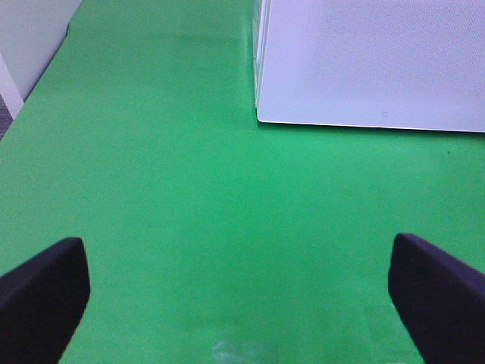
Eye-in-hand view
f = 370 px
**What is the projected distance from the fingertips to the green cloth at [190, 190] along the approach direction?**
about 306 mm

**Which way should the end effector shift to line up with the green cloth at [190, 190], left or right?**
left

